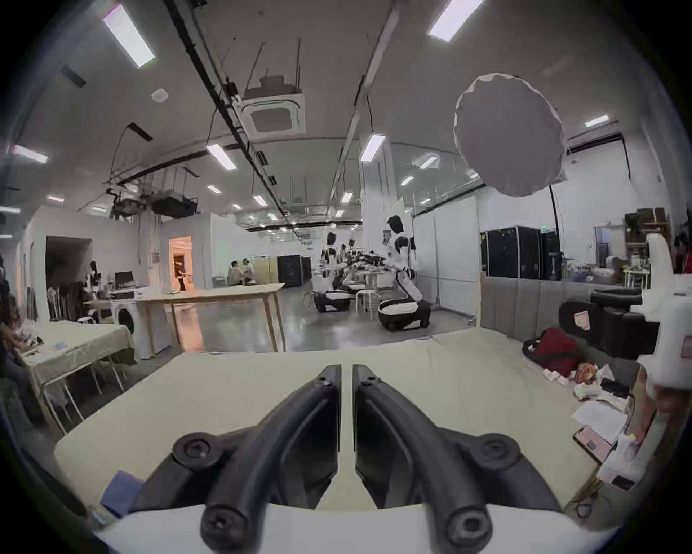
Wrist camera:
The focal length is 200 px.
Operator: Check whether the distance from the camera to the surface at x=416, y=283 is below 2 m. Reply YES or NO.
Robot: NO
Operator: Is the surface at x=444, y=364 set back farther from the camera than the surface at x=438, y=211? Reply YES or NO.
Robot: NO
Operator: In this picture, how far from the camera is the surface at x=441, y=297?
Robot: The surface at x=441, y=297 has a depth from the camera of 3.36 m.
Operator: What's the depth of the surface at x=174, y=323 in this frame?
Robot: Seen from the camera, the surface at x=174, y=323 lies at a depth of 2.16 m.
Operator: Give the 3D distance separating the surface at x=174, y=323 and the surface at x=438, y=211.
Robot: The actual distance between the surface at x=174, y=323 and the surface at x=438, y=211 is close to 4.52 m.
Operator: How much farther into the scene does the surface at x=346, y=123 lie than the surface at x=409, y=294?
Robot: Taking the surface at x=409, y=294 as the reference, the surface at x=346, y=123 is farther away by 2.15 m.
